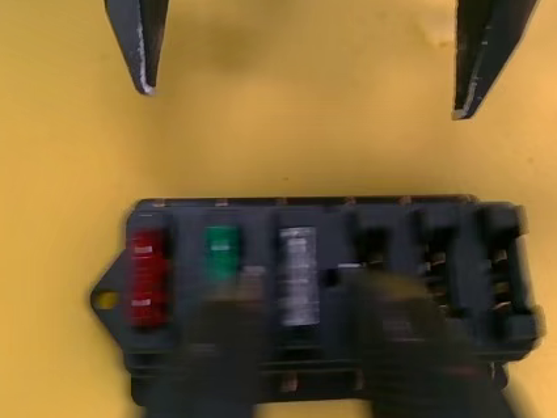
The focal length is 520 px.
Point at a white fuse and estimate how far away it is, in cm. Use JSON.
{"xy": [296, 275], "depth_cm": 11.1}
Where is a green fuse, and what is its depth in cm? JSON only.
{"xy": [222, 249], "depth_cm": 11.0}
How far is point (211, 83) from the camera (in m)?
0.15
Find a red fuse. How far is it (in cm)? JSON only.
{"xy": [147, 281], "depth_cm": 10.8}
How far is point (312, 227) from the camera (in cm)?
11.4
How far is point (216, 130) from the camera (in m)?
0.15
